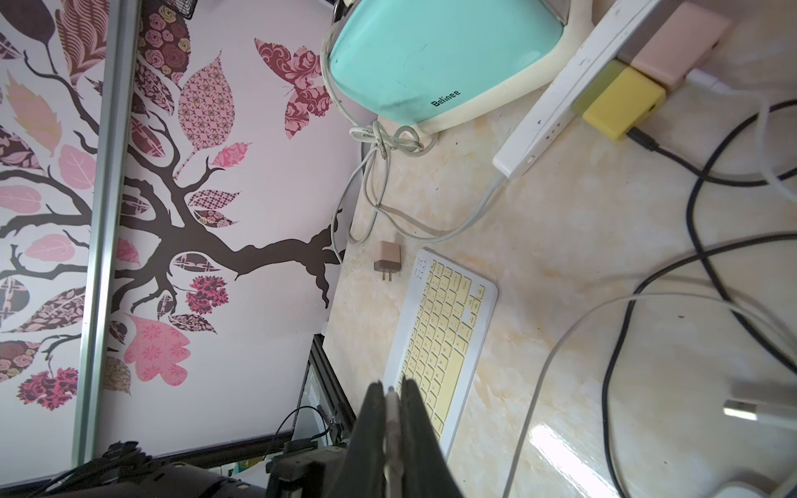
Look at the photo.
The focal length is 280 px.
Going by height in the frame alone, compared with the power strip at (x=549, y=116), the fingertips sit lower.
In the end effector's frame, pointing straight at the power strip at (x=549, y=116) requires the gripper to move up.
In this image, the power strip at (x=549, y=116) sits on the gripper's right.
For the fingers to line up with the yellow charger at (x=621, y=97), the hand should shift 7.1 inches right.
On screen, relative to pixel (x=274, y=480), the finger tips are higher.
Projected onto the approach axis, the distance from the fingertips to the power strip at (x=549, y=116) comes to 8.3 inches.
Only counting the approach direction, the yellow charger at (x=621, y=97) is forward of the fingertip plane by 7.1 inches.
